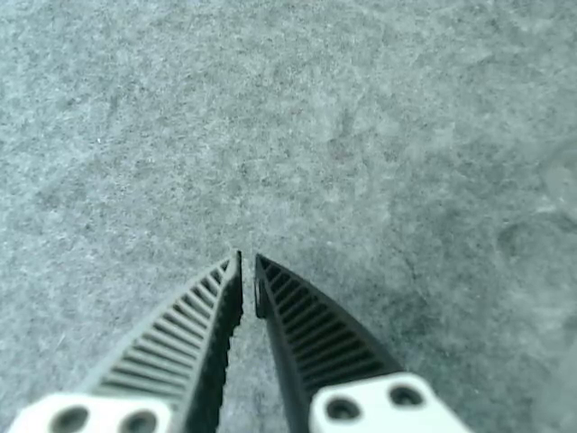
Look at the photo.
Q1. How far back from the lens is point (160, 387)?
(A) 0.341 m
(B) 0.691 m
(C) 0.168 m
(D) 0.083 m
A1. (D)

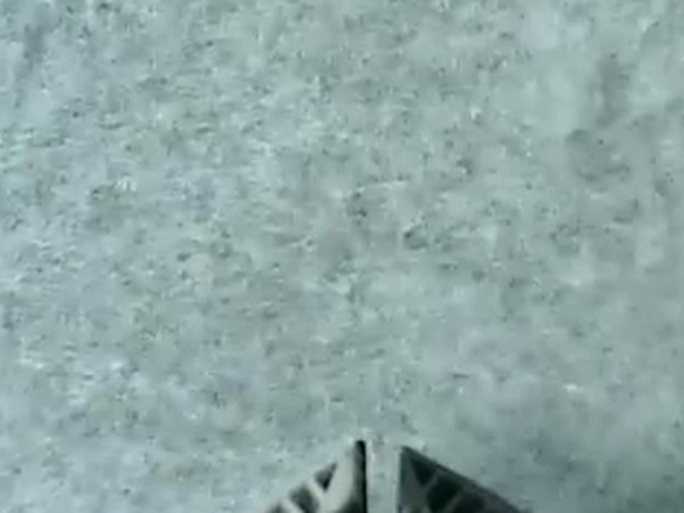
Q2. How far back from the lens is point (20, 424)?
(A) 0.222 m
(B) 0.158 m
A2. (B)

